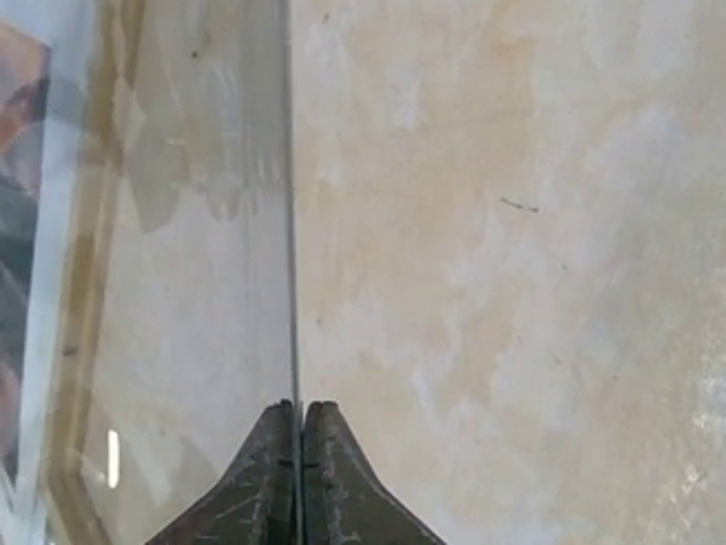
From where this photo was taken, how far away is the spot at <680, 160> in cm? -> 18.0 centimeters.
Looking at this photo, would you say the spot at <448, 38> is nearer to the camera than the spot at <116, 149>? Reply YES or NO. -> YES.
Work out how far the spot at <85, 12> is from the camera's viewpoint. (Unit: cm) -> 48.5 centimeters.
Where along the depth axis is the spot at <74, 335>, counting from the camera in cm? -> 48.7 centimeters.
